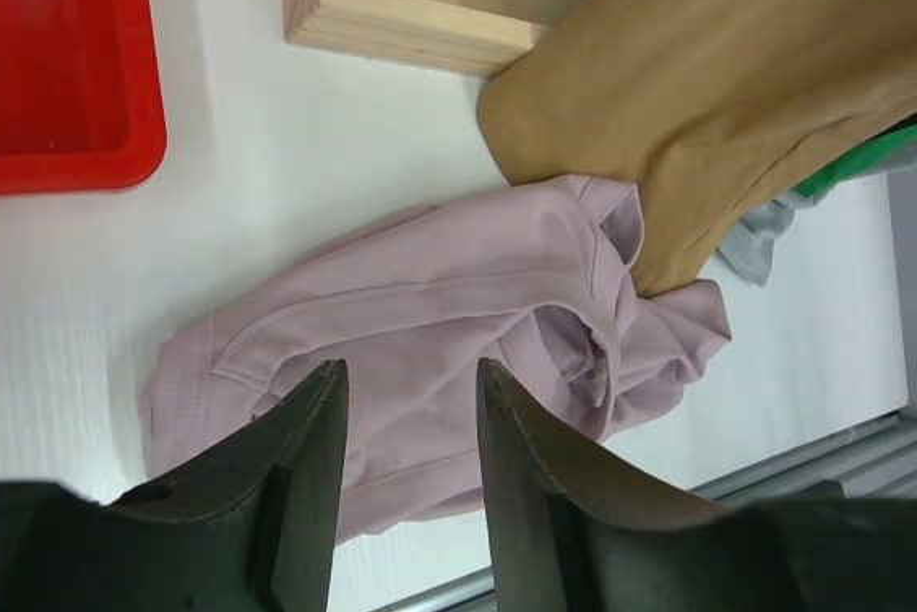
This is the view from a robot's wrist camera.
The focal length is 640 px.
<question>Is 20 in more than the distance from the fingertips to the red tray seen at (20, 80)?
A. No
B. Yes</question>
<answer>B. Yes</answer>
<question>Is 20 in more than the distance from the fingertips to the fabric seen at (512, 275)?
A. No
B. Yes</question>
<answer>B. Yes</answer>
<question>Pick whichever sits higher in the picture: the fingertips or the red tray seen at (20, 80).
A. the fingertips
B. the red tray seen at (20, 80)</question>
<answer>B. the red tray seen at (20, 80)</answer>
